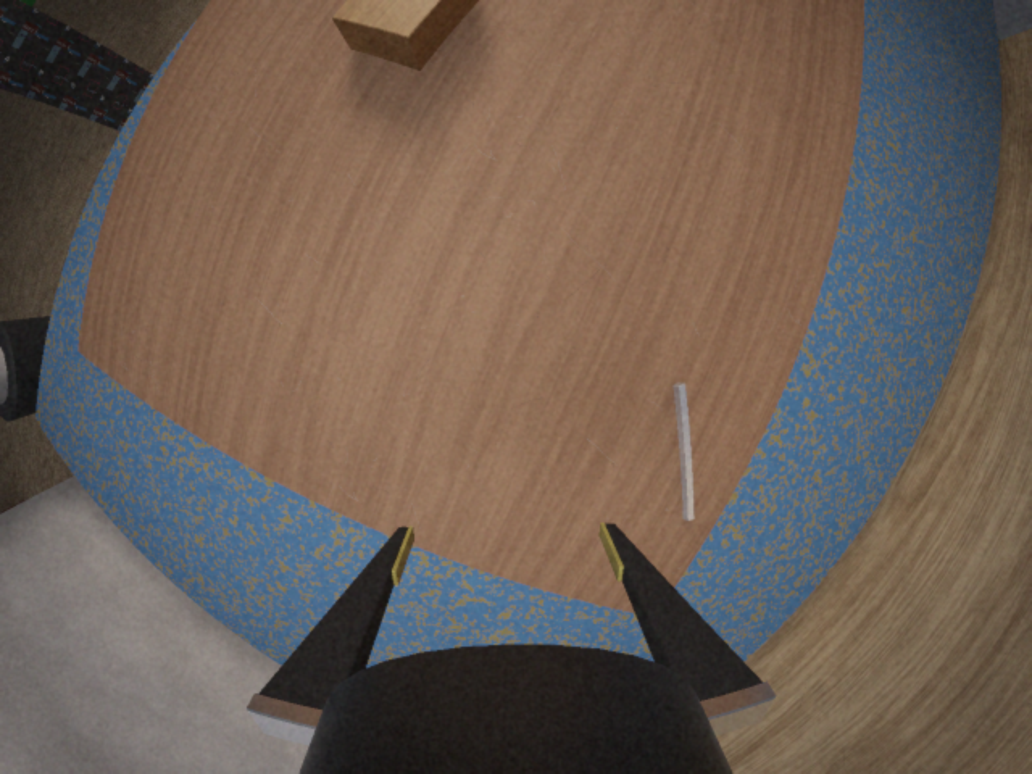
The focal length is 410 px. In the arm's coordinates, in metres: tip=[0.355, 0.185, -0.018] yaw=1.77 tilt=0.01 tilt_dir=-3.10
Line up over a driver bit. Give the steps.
Driver bit: pixel (684, 450)
Spot straight below the gripper: (505, 490)
Offset right in the image: about 0.087 m
Offset up in the image: about 0.019 m
Image right, in the arm's axes = (cos(yaw), sin(yaw)) = (cos(1.77), sin(1.77)) = (-0.198, 0.980)
Image up, in the arm's axes = (-sin(yaw), cos(yaw)) = (-0.980, -0.198)
Move = offset right * image right + offset up * image up = 0.087 * (-0.198, 0.980) + 0.019 * (-0.980, -0.198) = (-0.036, 0.081) m
Goal = tip + move = (0.355, 0.185) + (-0.036, 0.081) = (0.319, 0.266) m
Length of the move = sqrt((-0.036)^2 + 0.081^2) = 0.089 m
Lined up to begin with (within 0.02 m)? 0.089 >= 0.02, so no
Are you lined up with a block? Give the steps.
Block: pixel (400, 28)
Spot straight below the gripper: (505, 490)
Offset right in the image: about -0.044 m
Offset up in the image: about 0.214 m
Image right, in the arm's axes = (cos(yaw), sin(yaw)) = (cos(1.77), sin(1.77)) = (-0.198, 0.980)
Image up, in the arm's axes = (-sin(yaw), cos(yaw)) = (-0.980, -0.198)
Move = offset right * image right + offset up * image up = -0.044 * (-0.198, 0.980) + 0.214 * (-0.980, -0.198) = (-0.201, -0.085) m
Goal = tip + move = (0.355, 0.185) + (-0.201, -0.085) = (0.154, 0.100) m
Length of the move = sqrt((-0.201)^2 + (-0.085)^2) = 0.218 m
Lined up (within 0.02 m)? 0.218 >= 0.02, so no
